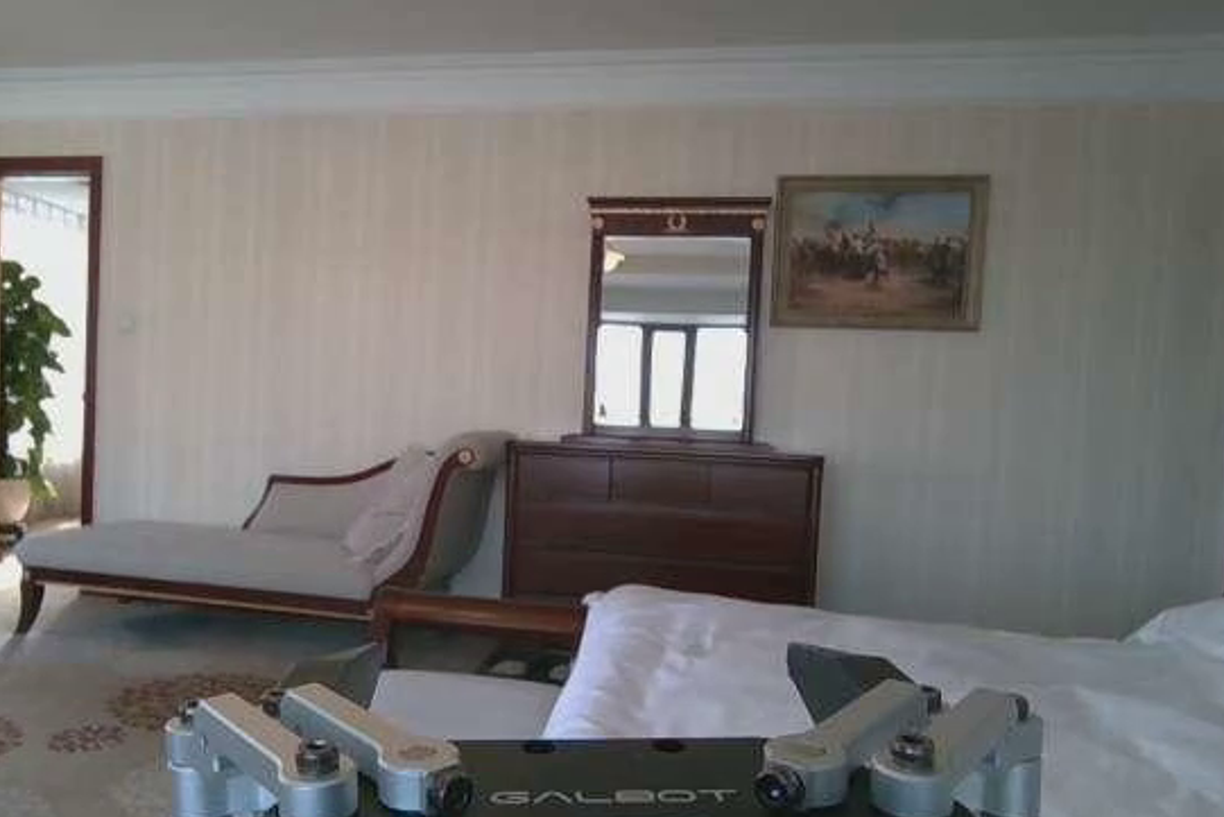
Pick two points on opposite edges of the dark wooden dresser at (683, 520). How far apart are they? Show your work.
Real size: about 113.5 cm
Edges: (507, 518), (817, 523)
Size in pixels = sqrt((817 - 507)^2 + (523 - 518)^2) = 310 px
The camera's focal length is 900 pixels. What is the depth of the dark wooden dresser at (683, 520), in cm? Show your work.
Distance = focal length * real size / size in pixels = 900 * 113.5 / 310 = 329.5 cm
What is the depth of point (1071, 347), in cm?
346.8
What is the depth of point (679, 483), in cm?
328.3
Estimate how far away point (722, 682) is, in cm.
122.8
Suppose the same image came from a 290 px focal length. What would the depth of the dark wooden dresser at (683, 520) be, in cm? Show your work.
Distance = focal length * real size / size in pixels = 290 * 113.5 / 310 = 106.2 cm
